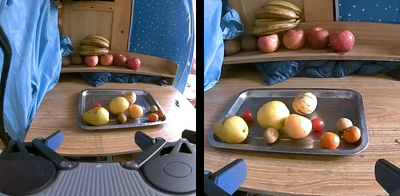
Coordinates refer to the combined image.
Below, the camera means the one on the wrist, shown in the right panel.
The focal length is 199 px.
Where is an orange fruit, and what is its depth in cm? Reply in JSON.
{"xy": [298, 126], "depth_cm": 33.9}
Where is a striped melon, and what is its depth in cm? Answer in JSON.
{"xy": [305, 102], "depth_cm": 38.9}
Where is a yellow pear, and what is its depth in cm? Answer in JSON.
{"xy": [231, 129], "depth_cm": 33.0}
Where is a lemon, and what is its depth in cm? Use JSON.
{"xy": [273, 114], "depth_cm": 35.3}
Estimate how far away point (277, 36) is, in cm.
54.3
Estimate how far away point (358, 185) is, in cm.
27.4
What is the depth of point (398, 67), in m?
0.517
